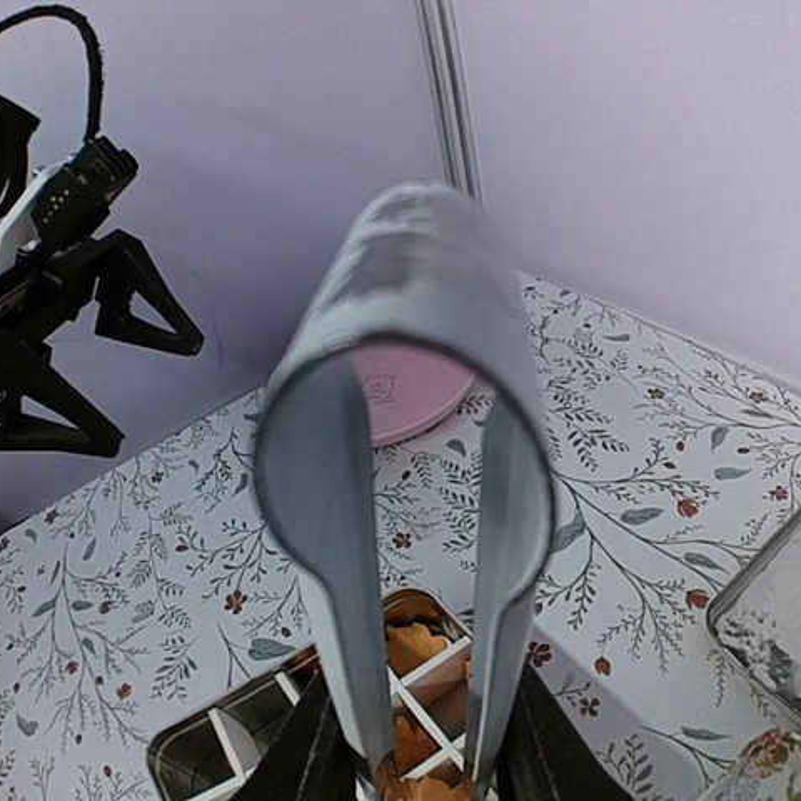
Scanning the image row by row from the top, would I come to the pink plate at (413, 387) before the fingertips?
yes
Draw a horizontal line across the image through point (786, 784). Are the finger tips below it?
no
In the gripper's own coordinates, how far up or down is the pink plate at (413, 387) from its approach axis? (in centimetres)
down 12.6
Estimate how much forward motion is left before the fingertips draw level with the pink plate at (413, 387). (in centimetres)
40.9
